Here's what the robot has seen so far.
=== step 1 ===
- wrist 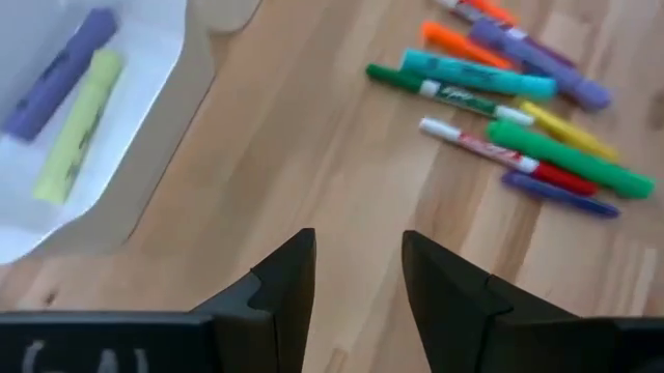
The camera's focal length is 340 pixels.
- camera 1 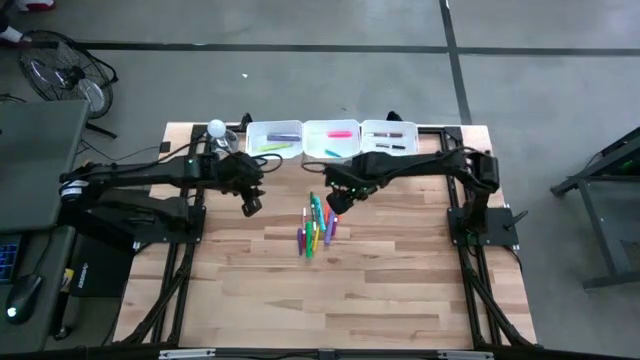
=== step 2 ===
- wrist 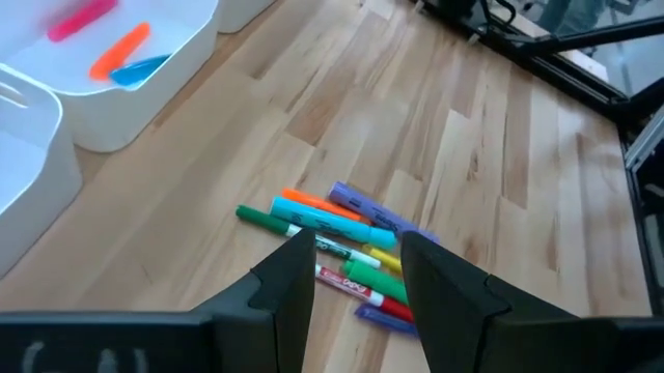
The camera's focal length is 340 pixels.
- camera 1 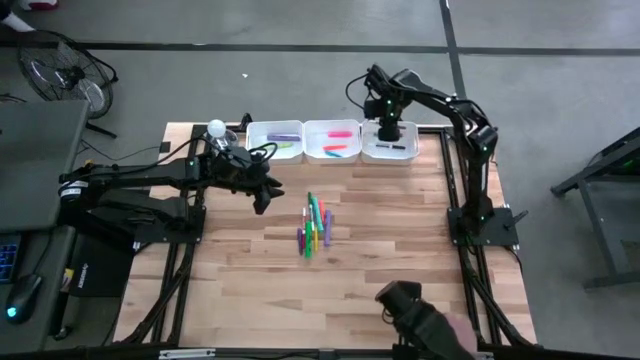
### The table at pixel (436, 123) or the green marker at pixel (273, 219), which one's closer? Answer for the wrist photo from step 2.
The green marker, I think.

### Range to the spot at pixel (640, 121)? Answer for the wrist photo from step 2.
The camera is 22.3 inches from the spot at pixel (640, 121).

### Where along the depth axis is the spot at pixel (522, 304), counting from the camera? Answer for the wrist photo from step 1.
Depth: 2.5 inches.

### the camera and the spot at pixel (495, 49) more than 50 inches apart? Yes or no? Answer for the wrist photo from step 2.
no

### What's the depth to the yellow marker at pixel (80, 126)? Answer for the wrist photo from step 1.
About 9.8 inches from the camera.

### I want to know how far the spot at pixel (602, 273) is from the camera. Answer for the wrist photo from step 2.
Depth: 15.9 inches.

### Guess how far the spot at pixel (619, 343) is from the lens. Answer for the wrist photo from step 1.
Roughly 1.4 inches.

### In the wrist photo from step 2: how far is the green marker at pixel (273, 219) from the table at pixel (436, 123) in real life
Best guess: 10.1 inches.

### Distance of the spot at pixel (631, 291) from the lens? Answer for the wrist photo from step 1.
9.4 inches from the camera.

